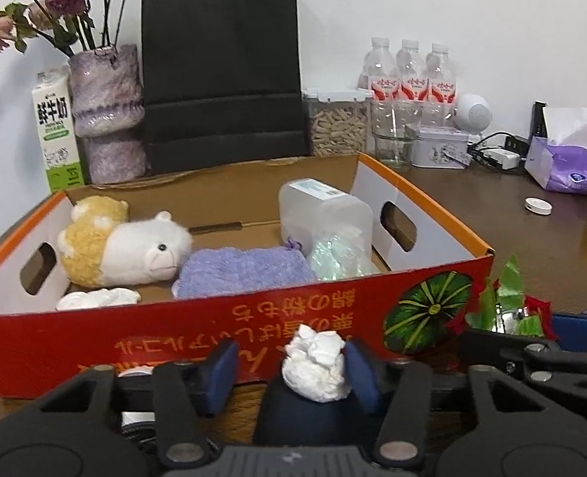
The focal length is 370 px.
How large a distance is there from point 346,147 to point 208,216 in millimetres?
313

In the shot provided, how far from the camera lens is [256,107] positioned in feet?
1.817

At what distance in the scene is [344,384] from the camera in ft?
0.475

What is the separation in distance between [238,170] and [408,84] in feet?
1.406

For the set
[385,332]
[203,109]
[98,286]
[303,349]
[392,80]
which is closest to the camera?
[303,349]

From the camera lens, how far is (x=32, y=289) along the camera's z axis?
0.795 ft

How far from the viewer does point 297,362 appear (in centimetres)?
15.1

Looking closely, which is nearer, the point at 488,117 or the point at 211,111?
the point at 211,111

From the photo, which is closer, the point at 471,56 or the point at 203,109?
the point at 203,109

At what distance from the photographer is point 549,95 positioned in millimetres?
676

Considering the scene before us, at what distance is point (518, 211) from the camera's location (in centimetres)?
42.9

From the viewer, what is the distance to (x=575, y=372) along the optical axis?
0.283 ft

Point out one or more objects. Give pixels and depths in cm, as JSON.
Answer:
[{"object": "red cardboard box", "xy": [198, 334], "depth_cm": 17.0}, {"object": "plush toy", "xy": [125, 251], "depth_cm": 27.6}, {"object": "black paper bag", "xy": [223, 65], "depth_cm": 52.3}, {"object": "crumpled white tissue", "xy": [318, 369], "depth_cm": 14.7}, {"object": "milk carton", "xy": [56, 133], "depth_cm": 54.4}, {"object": "purple cloth", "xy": [242, 268], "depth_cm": 27.7}]

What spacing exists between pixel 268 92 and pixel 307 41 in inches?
6.56

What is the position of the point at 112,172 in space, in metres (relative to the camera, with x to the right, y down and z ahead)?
(-0.315, -0.117, 0.577)

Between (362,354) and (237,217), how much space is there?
0.967ft

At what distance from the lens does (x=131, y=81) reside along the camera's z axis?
0.532 meters

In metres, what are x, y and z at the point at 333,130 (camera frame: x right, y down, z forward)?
(0.067, -0.179, 0.589)
